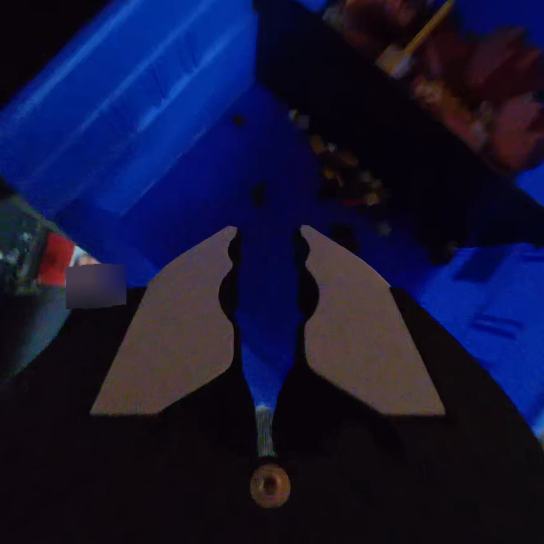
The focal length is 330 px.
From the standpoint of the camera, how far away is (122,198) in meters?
0.197

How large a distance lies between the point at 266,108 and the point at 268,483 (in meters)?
0.222

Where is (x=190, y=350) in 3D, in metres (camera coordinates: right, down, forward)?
(-0.018, 0.017, 0.076)

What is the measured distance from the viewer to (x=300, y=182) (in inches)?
8.75

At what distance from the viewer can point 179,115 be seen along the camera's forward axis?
0.183 m

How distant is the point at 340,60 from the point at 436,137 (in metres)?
0.061

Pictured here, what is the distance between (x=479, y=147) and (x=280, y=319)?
17.9 cm

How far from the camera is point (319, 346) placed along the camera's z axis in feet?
0.253

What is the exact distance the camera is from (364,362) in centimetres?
7.4

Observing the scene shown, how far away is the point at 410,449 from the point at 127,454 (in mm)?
48

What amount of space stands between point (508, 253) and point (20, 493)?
0.743 ft

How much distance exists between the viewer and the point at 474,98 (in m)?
0.226

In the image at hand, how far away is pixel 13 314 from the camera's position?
13.42 inches

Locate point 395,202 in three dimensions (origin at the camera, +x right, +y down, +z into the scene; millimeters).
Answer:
(85, -49, 227)

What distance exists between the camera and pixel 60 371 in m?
0.072

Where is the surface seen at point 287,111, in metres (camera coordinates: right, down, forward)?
(0.011, -0.111, 0.222)

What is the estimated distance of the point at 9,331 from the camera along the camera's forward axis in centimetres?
34.3
